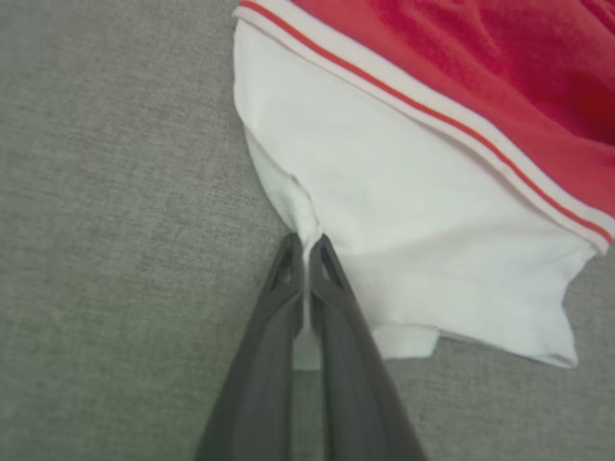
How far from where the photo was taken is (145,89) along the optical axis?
10.8cm

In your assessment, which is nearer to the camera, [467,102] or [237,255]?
[237,255]

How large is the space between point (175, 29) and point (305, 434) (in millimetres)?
148

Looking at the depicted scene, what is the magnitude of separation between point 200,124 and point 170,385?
81 millimetres

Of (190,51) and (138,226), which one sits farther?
(190,51)

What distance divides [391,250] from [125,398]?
8.8 cm

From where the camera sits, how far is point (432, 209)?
4.33 inches

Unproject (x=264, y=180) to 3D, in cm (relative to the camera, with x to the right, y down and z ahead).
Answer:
(-1.4, -1.7, 10.4)

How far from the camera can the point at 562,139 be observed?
11.8 cm

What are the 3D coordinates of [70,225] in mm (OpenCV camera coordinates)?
(-69, -1, 91)

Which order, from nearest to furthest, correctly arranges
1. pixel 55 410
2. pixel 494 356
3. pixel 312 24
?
pixel 55 410, pixel 494 356, pixel 312 24

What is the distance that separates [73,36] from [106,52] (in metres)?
0.015

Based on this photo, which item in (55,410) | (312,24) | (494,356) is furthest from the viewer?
(312,24)

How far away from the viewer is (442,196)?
0.112 metres

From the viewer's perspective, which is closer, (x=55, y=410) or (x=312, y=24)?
(x=55, y=410)

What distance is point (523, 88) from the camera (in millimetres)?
129

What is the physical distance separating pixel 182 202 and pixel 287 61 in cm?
6.8

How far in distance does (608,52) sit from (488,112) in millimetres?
52

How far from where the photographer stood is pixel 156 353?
0.087 meters

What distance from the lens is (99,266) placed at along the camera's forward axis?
89 mm

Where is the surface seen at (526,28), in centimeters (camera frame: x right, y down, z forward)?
(9.0, -8.4, 12.1)

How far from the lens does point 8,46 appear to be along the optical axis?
4.15 inches

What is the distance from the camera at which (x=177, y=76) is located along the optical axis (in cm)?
11.1
